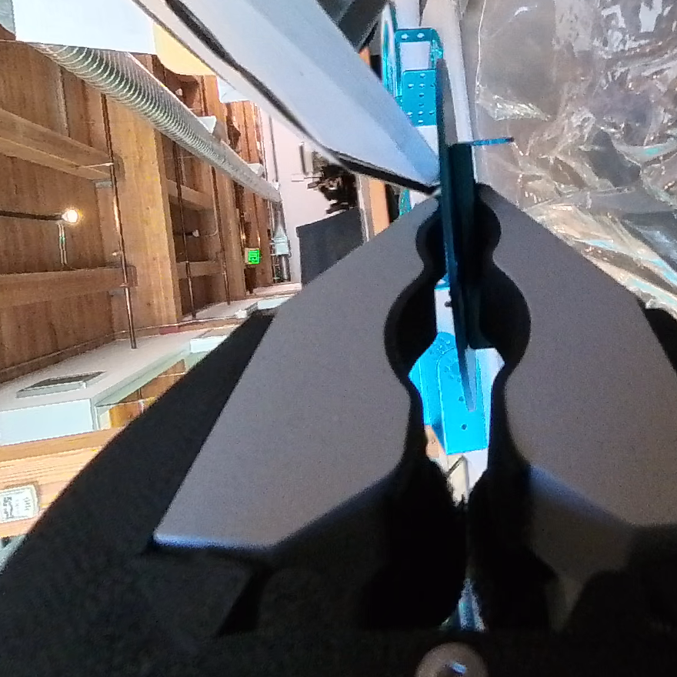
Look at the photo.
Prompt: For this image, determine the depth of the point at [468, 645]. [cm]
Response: 5.5

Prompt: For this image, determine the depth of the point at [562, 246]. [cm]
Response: 10.3

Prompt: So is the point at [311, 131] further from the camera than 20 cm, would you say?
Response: no

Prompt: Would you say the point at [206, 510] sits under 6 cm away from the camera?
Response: no

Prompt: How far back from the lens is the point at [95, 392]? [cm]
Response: 440.3

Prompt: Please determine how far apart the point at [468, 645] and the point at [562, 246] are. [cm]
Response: 7.0

